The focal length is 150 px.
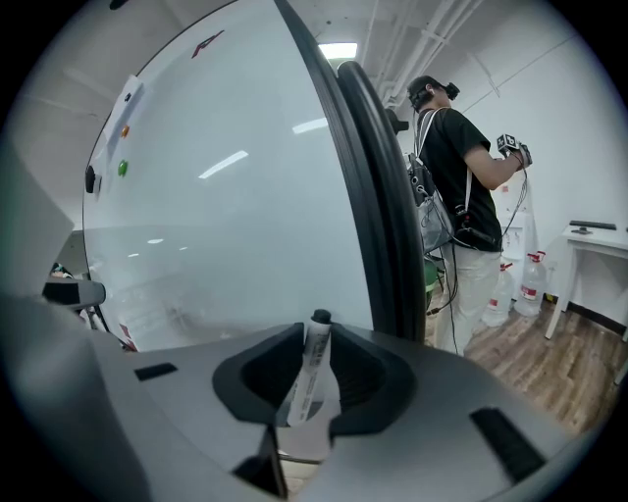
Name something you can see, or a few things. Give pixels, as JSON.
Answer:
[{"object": "whiteboard marker", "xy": [309, 383]}]

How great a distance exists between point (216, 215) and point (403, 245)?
14.9 centimetres

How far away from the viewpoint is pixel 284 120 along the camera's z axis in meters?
0.093

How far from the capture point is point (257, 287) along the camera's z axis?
0.113m

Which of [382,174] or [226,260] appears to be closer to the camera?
[382,174]

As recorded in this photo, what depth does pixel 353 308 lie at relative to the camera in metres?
0.107

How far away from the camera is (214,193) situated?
0.107 meters

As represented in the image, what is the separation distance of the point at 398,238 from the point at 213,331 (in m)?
0.194

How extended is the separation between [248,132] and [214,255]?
108 mm

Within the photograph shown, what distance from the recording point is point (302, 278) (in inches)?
4.25

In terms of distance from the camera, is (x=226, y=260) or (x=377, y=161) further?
(x=226, y=260)

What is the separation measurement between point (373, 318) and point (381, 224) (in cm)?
7.3

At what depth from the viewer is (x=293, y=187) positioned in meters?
0.100

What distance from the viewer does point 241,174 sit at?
0.336 ft

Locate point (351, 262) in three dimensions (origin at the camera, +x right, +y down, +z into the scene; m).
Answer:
(0.025, 0.008, 0.103)

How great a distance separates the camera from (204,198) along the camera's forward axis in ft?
0.357

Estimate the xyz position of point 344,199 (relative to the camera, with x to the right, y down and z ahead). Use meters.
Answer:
(0.019, -0.035, 0.097)
